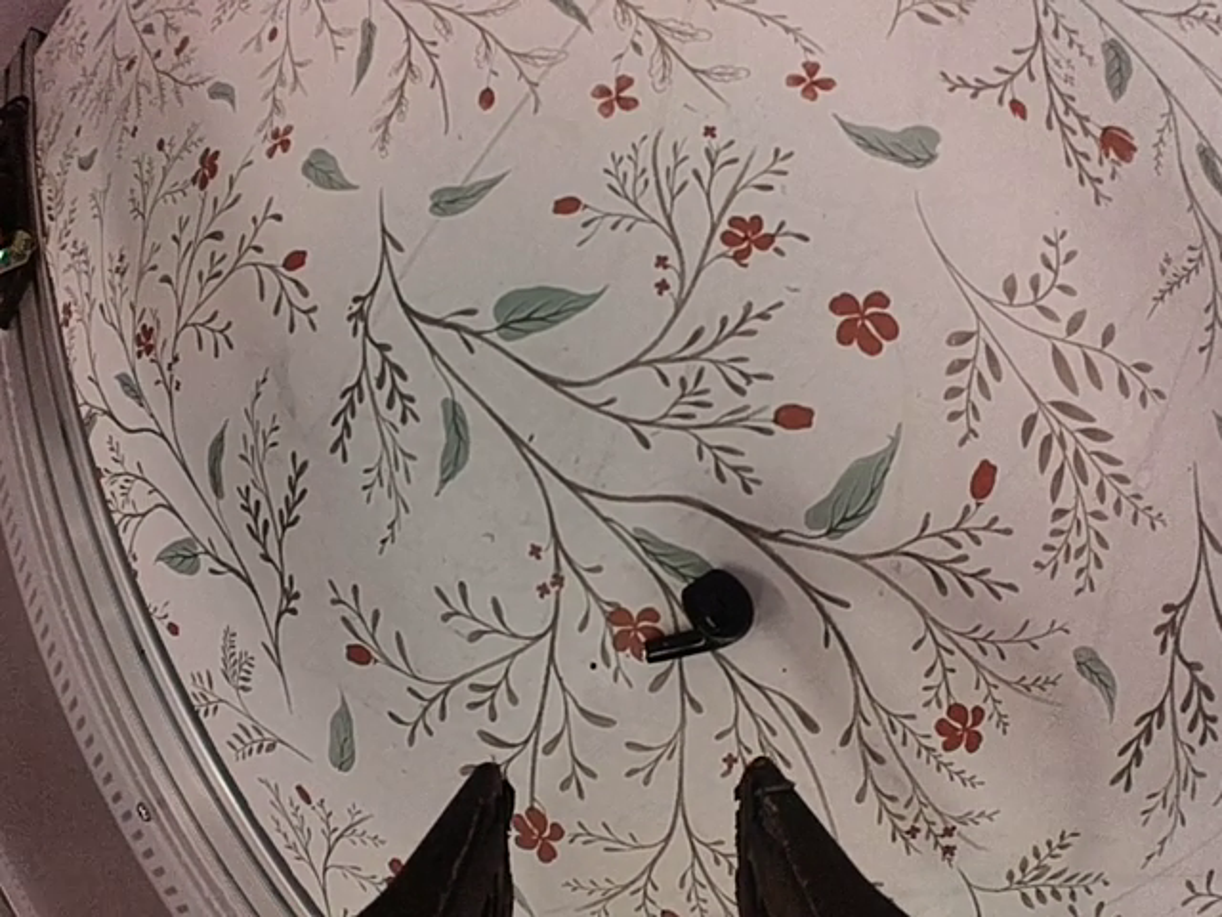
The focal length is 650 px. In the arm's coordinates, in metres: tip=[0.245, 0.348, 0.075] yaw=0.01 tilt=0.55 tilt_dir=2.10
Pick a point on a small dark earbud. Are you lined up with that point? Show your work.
Small dark earbud: at (718, 606)
Spot straight below the gripper: (697, 668)
Gap right in the image: about 0.006 m
Gap up in the image: about 0.018 m
Image right, in the arm's axes = (cos(yaw), sin(yaw)) = (cos(0.01), sin(0.01)) = (1.000, 0.010)
Image up, in the arm's axes = (-sin(yaw), cos(yaw)) = (-0.010, 1.000)
Move = gap right * image right + gap up * image up = 0.006 * (1.000, 0.010) + 0.018 * (-0.010, 1.000) = (0.006, 0.018) m
Target = tip + move = (0.245, 0.348) + (0.006, 0.018) = (0.251, 0.366) m
Distance to move = sqrt(0.006^2 + 0.018^2) = 0.019 m
Lined up (within 0.02 m)? 0.019 < 0.02, so yes
